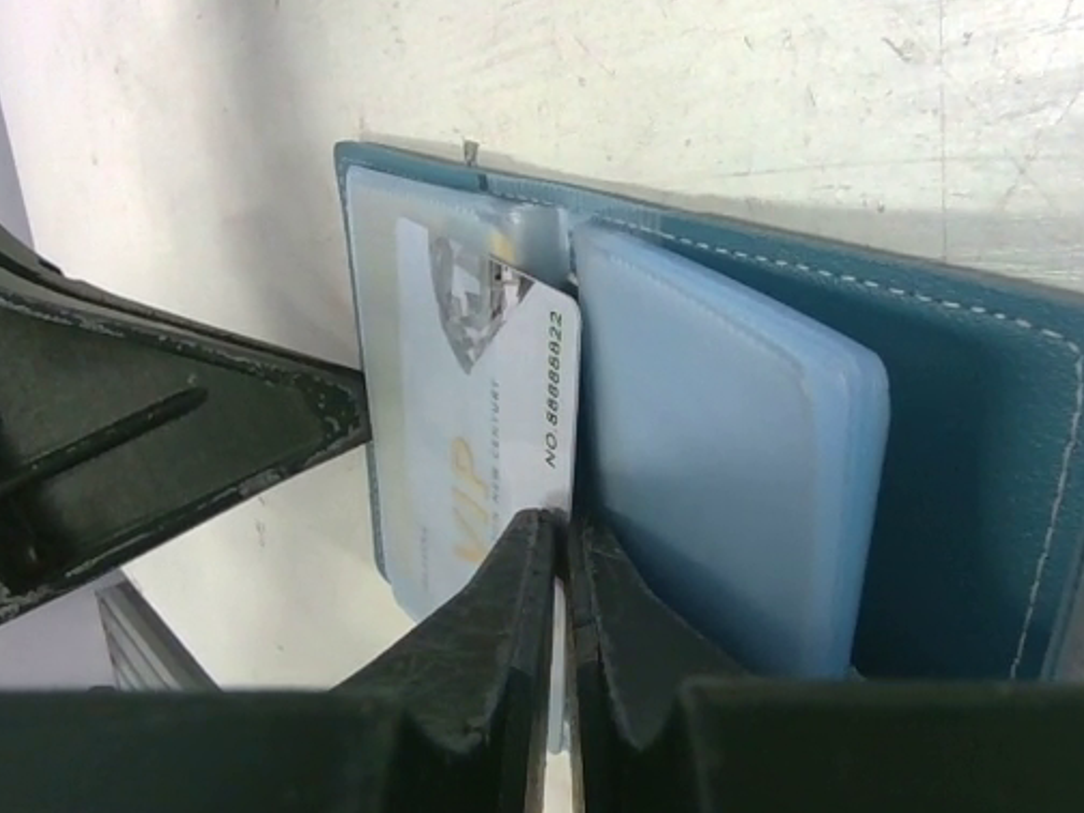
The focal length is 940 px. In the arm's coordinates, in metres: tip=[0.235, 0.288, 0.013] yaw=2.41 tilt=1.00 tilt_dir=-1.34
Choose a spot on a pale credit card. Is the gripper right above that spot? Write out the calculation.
Pale credit card: pixel (487, 321)
Going straight down, the gripper lands at: (605, 519)
Gap right in the picture ≈ -0.018 m
Gap up in the picture ≈ 0.031 m
Picture right, in the arm's axes = (cos(yaw), sin(yaw)) = (cos(2.41), sin(2.41)) = (-0.744, 0.668)
Picture up, in the arm's axes = (-sin(yaw), cos(yaw)) = (-0.668, -0.744)
Move = gap right × picture right + gap up × picture up = -0.018 × (-0.744, 0.668) + 0.031 × (-0.668, -0.744) = (-0.007, -0.035) m
Target = tip + move = (0.235, 0.288) + (-0.007, -0.035) = (0.228, 0.253) m
Length of the move = √((-0.007)² + (-0.035)²) = 0.036 m
Lined up (within 0.02 m)? 0.036 ≥ 0.02, so no
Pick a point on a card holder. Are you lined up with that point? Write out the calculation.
Card holder: pixel (1011, 358)
Going straight down, the gripper lands at: (605, 519)
Gap right in the picture ≈ 0.065 m
Gap up in the picture ≈ 0.045 m
Picture right, in the arm's axes = (cos(yaw), sin(yaw)) = (cos(2.41), sin(2.41)) = (-0.744, 0.668)
Picture up, in the arm's axes = (-sin(yaw), cos(yaw)) = (-0.668, -0.744)
Move = gap right × picture right + gap up × picture up = 0.065 × (-0.744, 0.668) + 0.045 × (-0.668, -0.744) = (-0.078, 0.010) m
Target = tip + move = (0.235, 0.288) + (-0.078, 0.010) = (0.157, 0.298) m
Length of the move = √((-0.078)² + 0.010²) = 0.079 m
Lined up (within 0.02 m)? 0.079 ≥ 0.02, so no
